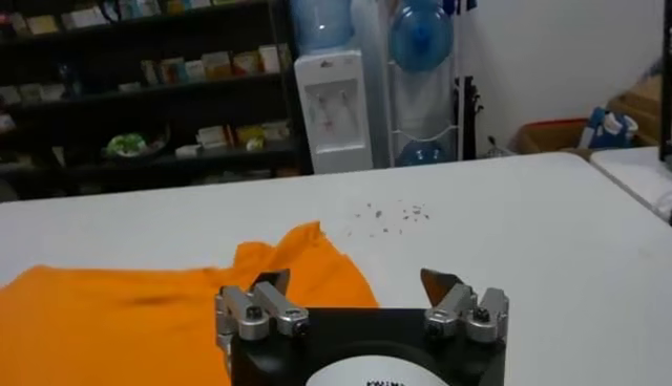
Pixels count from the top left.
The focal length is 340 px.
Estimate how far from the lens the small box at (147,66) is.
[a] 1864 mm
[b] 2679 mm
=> [a] 1864 mm
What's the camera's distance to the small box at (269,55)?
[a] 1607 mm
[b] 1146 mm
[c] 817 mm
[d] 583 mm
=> [a] 1607 mm
